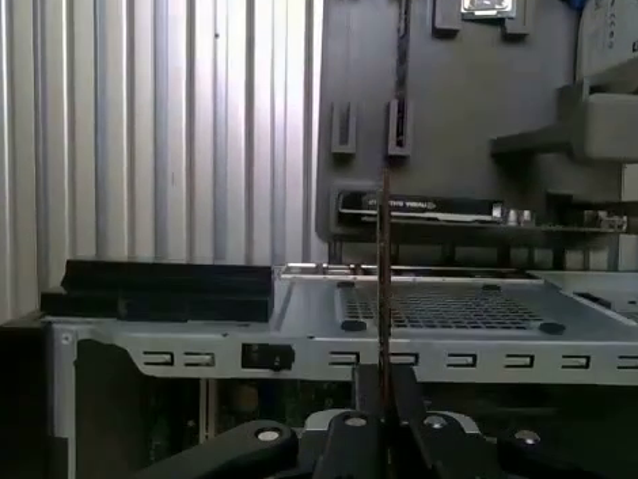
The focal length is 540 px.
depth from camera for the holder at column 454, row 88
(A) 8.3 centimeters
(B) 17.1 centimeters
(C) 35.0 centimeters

(C) 35.0 centimeters

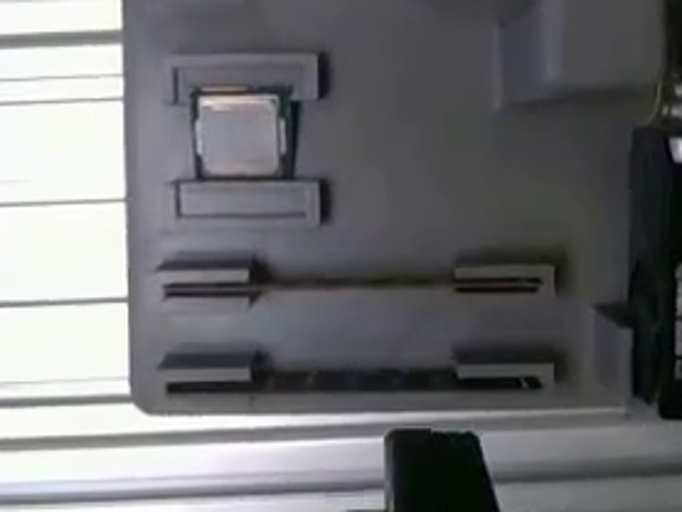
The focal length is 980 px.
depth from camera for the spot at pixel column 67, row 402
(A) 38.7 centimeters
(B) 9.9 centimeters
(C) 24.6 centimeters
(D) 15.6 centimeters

(A) 38.7 centimeters

